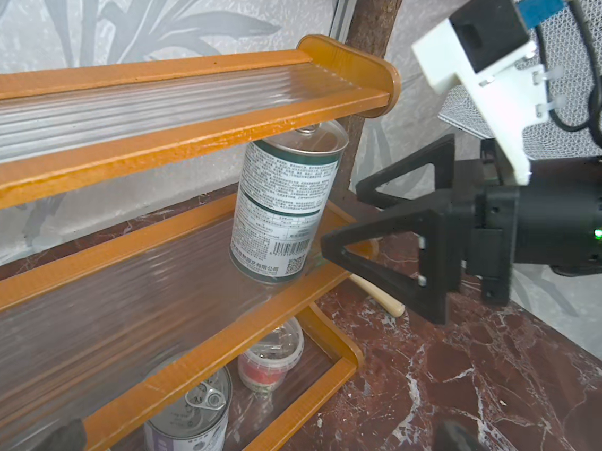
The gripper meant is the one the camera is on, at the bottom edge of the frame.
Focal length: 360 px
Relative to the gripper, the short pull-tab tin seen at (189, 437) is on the left.
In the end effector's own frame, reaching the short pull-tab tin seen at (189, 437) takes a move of 0.049 meters to the left, 0.154 meters down and 0.114 meters forward.
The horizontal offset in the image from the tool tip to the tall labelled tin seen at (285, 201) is 0.022 meters to the right.
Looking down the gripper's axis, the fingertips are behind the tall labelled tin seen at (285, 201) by 0.181 meters.
